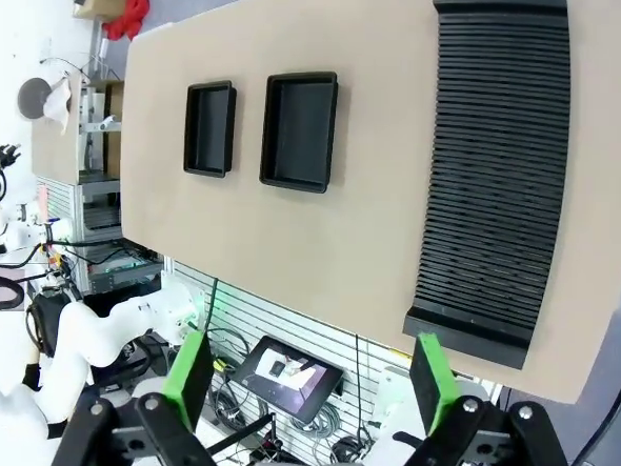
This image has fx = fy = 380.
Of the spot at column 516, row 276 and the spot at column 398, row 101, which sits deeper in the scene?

Farther: the spot at column 398, row 101

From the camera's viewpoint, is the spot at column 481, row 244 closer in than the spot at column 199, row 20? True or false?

true

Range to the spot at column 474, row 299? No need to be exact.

Roughly 469 mm from the viewpoint.

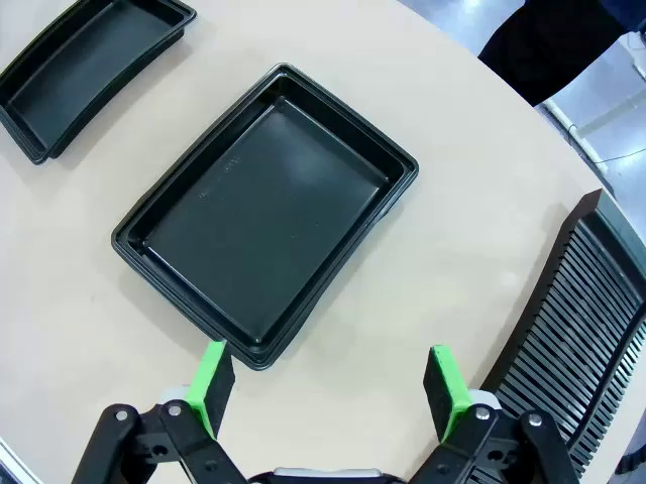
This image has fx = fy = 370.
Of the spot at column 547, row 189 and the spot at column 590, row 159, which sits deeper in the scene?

Farther: the spot at column 590, row 159

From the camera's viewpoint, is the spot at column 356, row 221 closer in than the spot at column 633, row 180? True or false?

true

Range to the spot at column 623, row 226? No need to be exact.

Roughly 275 mm from the viewpoint.

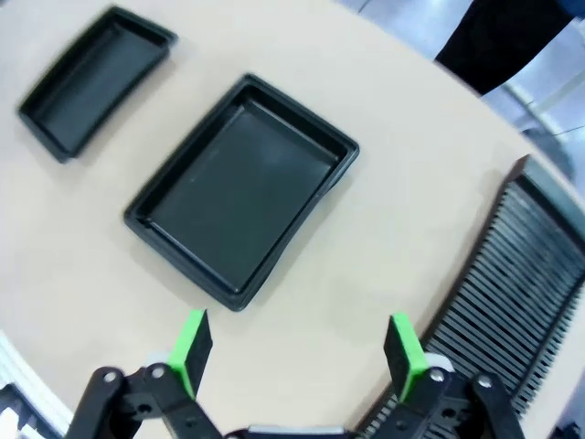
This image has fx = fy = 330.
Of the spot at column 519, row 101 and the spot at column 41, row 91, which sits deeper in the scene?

Farther: the spot at column 519, row 101

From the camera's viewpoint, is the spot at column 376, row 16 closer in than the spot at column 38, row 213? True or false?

false

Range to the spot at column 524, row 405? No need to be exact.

Roughly 270 mm from the viewpoint.

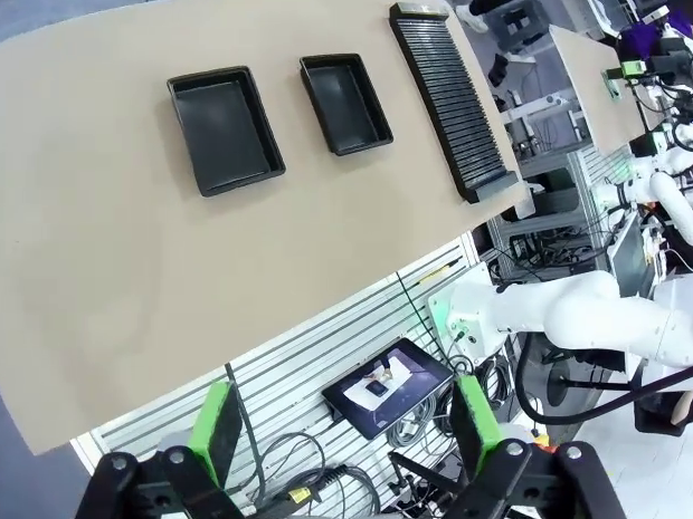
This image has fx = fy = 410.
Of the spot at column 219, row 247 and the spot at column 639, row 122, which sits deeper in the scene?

Farther: the spot at column 639, row 122

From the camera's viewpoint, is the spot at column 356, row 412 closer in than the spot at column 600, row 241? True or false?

true

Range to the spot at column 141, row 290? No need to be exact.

Roughly 499 mm from the viewpoint.

